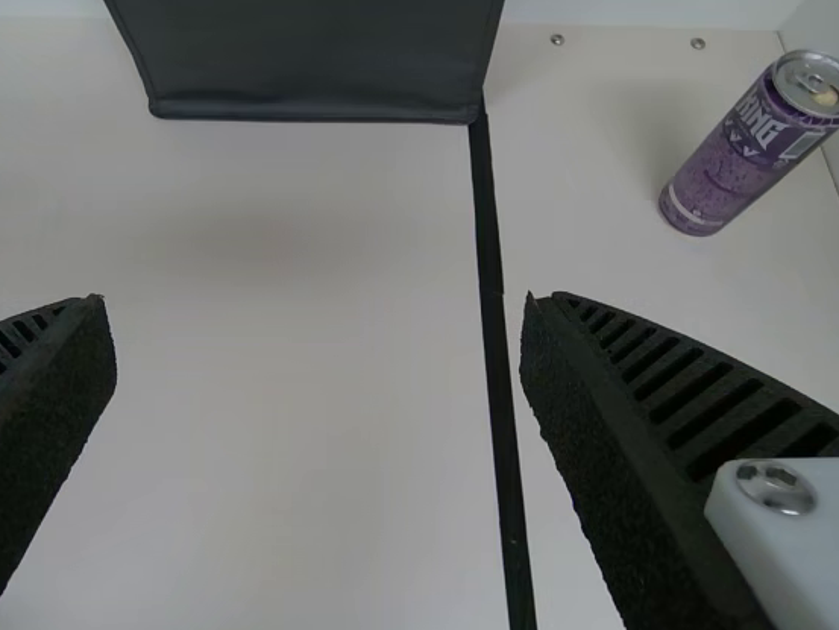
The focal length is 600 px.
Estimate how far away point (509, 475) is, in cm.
41.1
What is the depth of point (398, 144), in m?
0.529
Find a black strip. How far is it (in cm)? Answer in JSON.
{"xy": [483, 175], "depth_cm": 51.7}
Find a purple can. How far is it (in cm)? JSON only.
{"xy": [792, 110], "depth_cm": 36.2}
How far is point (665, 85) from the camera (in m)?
0.563
